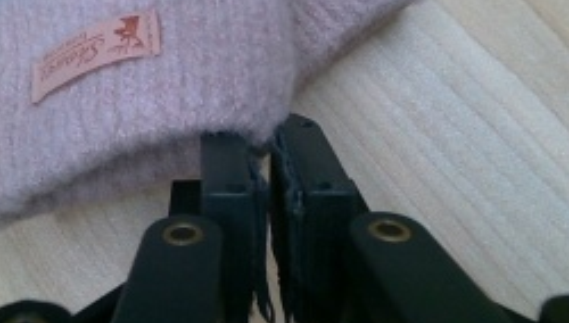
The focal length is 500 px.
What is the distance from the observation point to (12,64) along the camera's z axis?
0.11 meters

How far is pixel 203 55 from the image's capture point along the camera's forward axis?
0.10 metres

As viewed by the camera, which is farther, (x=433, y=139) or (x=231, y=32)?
(x=433, y=139)

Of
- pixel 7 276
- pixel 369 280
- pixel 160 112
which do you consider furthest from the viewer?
pixel 7 276

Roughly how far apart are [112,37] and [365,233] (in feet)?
0.23

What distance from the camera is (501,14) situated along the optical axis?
5.60 inches

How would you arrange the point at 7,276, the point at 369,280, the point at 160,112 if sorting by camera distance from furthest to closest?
the point at 7,276 → the point at 160,112 → the point at 369,280

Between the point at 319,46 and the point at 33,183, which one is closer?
the point at 33,183

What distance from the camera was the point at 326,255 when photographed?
7.8 centimetres

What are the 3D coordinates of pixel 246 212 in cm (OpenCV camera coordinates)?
(-0.6, 0.8, 7.5)

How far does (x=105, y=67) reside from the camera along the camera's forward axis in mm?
105

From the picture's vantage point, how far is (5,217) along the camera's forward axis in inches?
3.78

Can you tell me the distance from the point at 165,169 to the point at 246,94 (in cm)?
2.4

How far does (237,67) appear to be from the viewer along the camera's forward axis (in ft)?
0.29

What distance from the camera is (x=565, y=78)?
142 mm

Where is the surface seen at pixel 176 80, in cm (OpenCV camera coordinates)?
(-2.1, -1.6, 9.4)

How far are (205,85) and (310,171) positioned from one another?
24mm

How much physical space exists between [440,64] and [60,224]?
11.0 centimetres

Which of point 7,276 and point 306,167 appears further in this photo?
point 7,276

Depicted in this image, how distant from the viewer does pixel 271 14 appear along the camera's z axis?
0.316ft

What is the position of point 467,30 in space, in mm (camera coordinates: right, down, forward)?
(50, -36, 141)

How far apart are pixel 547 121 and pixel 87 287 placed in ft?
0.42

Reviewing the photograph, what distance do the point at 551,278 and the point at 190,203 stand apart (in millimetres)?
99
